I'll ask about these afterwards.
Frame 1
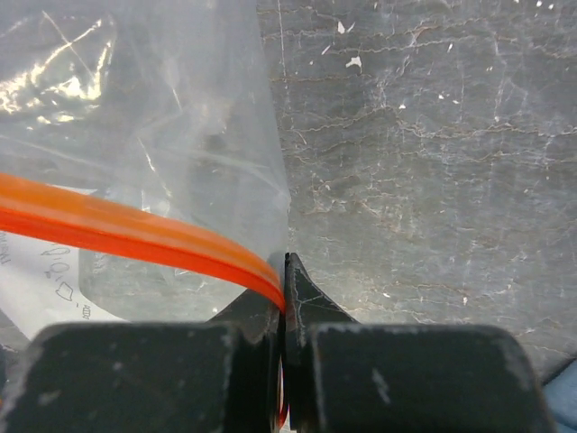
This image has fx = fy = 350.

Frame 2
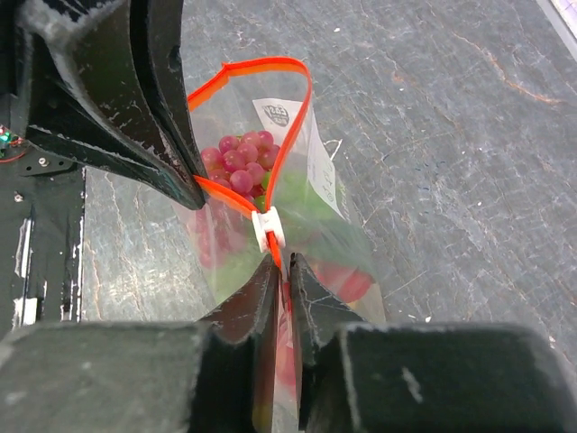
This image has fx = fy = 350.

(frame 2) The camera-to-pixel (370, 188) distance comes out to 433 mm.
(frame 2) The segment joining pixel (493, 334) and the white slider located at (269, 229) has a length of 102 mm.
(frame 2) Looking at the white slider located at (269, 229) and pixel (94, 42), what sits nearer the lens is pixel (94, 42).
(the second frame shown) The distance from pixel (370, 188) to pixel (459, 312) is 171 mm.
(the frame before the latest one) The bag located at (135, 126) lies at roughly 291 mm from the camera.
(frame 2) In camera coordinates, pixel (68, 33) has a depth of 74 mm.
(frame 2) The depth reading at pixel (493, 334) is 33 mm.
